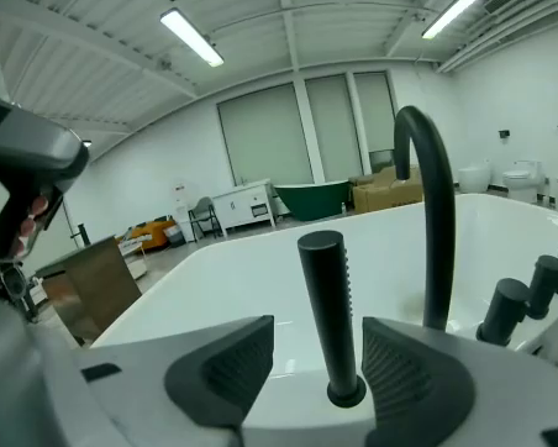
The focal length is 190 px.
From the camera's viewpoint, is the spot at pixel (449, 106) closer in than the spot at pixel (417, 217)?
no
Tell me whether the spot at pixel (189, 75) is closer to the camera than the spot at pixel (421, 247).
no
I'm checking: the spot at pixel (394, 272) further than 570 mm from the camera?
yes
Do you think the spot at pixel (290, 356) or the spot at pixel (222, 209) is closer to the camera?
the spot at pixel (290, 356)
distance the spot at pixel (290, 356) and the spot at pixel (189, 75)
4064 mm
Judging from the image, how far is the spot at pixel (417, 217) from the spot at pixel (222, 209)?
3218 mm
